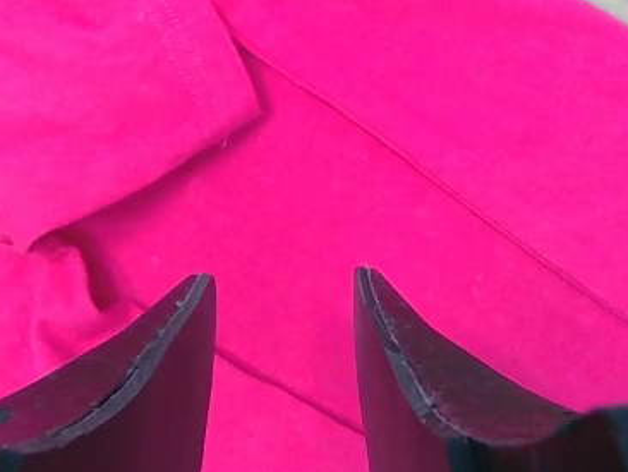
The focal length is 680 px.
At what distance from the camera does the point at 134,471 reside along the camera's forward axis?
0.081 metres

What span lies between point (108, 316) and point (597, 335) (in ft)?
0.594

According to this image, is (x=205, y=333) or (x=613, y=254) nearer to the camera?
(x=205, y=333)

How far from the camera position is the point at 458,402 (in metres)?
0.078

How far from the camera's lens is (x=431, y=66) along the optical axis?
244 mm

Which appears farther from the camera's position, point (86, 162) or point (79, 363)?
point (86, 162)

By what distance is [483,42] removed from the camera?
0.791 feet

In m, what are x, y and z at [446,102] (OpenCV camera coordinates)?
(0.048, -0.049, 0.245)

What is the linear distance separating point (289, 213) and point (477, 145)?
0.243 ft

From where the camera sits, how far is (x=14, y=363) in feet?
0.877

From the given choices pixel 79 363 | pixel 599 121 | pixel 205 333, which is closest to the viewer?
pixel 79 363

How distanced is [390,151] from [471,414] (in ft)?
0.606

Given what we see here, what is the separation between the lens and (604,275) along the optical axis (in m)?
0.243

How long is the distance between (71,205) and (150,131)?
3.9cm

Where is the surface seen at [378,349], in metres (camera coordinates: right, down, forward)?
(0.009, 0.017, 0.102)

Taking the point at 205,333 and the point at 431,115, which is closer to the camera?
the point at 205,333

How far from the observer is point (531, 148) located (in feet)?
0.797

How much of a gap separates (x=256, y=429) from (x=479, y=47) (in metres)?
0.164

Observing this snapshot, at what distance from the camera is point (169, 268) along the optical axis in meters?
0.264

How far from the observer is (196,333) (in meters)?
0.124

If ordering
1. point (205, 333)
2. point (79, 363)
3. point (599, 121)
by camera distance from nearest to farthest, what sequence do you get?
point (79, 363) → point (205, 333) → point (599, 121)

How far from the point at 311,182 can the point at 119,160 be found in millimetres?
72

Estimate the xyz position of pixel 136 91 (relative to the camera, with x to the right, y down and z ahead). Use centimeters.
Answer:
(-6.6, -5.4, 25.0)
